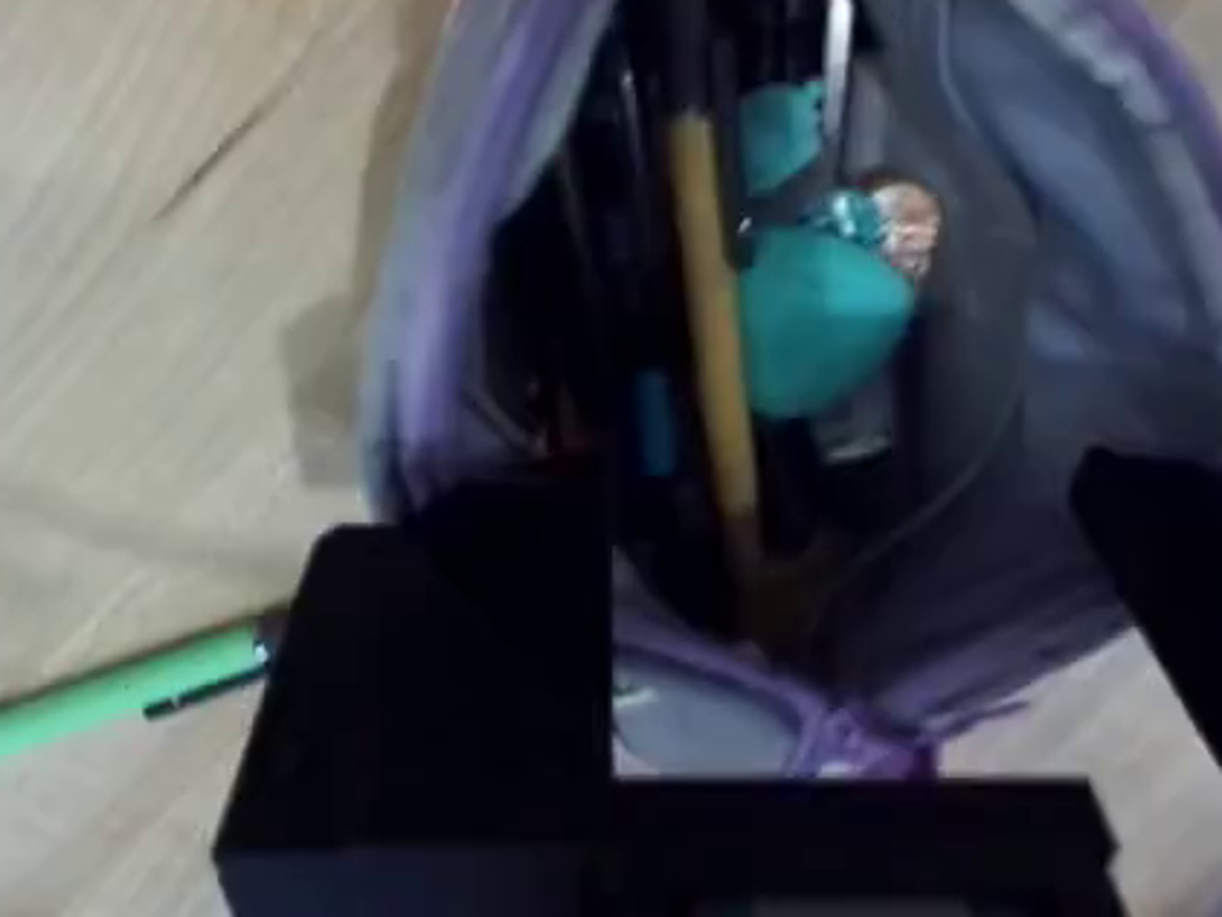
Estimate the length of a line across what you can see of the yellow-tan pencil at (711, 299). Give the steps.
Physical size ~ 9.6 cm
Edge pixels: (689, 111), (743, 564)
Apparent size = sqrt((743 - 689)**2 + (564 - 111)**2) = 456 px
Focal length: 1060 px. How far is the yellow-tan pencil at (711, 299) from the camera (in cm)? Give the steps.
Distance = focal length * physical size / apparent size = 1060 * 9.6 / 456 = 22.3 cm
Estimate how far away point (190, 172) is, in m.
0.219
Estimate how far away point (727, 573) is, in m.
0.235
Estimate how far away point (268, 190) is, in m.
0.223
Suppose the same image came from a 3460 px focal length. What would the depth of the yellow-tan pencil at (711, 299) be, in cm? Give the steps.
Distance = focal length * physical size / apparent size = 3460 * 9.6 / 456 = 72.8 cm
